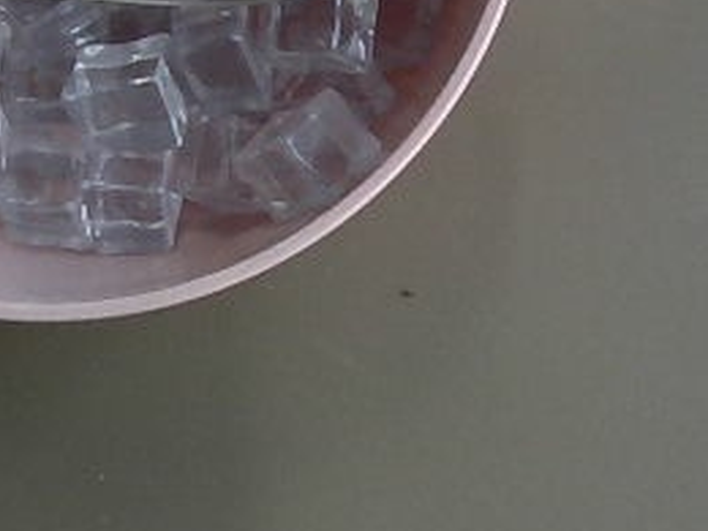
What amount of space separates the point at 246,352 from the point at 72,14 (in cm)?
10.7

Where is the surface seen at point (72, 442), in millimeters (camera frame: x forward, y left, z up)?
(357, 78, -49)

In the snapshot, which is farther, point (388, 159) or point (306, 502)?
point (306, 502)

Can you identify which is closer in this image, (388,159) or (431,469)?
(388,159)

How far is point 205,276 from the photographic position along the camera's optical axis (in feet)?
0.854

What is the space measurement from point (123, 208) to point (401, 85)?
73 millimetres

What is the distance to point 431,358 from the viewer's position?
1.156 ft

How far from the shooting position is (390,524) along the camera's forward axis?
0.352 metres

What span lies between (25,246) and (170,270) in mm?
44

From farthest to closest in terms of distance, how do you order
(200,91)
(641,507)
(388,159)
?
(641,507) > (200,91) > (388,159)

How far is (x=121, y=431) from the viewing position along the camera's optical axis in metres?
0.356

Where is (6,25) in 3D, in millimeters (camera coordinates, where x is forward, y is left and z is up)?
(297, 80, 56)

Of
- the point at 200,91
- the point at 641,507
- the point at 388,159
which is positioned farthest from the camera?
the point at 641,507

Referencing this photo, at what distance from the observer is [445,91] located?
0.257 m

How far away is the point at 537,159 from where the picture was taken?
35.2 cm

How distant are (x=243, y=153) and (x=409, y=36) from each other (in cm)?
5.1

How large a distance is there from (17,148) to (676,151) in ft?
0.580

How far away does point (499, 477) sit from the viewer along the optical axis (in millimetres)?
351

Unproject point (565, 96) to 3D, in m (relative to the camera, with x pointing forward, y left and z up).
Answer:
(0.352, -0.060, 0.048)

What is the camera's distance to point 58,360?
358mm

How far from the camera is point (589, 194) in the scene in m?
0.351

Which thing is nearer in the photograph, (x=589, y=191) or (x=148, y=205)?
(x=148, y=205)

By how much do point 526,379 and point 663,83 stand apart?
92 millimetres
